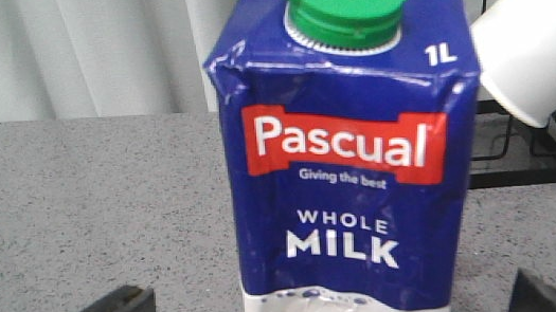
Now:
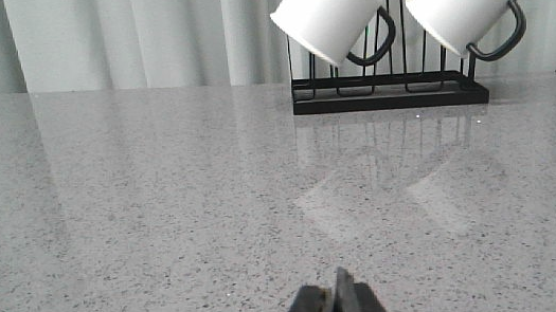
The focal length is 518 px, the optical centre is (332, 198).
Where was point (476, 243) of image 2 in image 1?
out of view
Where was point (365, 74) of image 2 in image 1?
hidden
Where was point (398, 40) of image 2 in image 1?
hidden
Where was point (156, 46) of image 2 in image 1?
[102, 64]
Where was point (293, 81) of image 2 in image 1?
hidden
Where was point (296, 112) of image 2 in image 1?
hidden
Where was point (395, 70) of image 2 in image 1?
hidden
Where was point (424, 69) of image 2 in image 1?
hidden
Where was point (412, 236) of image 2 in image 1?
out of view
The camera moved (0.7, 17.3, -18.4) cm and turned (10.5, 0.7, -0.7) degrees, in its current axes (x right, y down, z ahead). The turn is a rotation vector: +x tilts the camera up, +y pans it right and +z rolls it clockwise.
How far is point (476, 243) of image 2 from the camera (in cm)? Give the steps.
Match in image 1: out of view, so can't triangulate
Estimated depth ≈ 30.6 cm
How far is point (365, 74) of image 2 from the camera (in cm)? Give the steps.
Match in image 1: hidden, so can't triangulate
Estimated depth ≈ 69.8 cm
